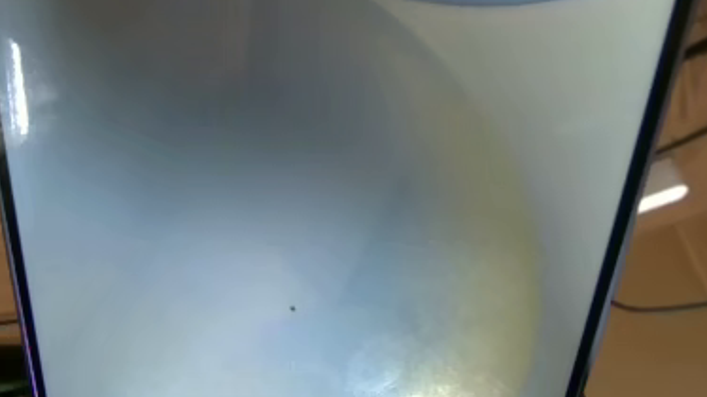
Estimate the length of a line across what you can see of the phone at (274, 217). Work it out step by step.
Real size: about 7.6 cm
Opposite edges: (2, 217), (632, 217)
Size in the image = 632 - 2 = 630 px
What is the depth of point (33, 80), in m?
0.068
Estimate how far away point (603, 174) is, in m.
0.072
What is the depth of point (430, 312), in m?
0.078
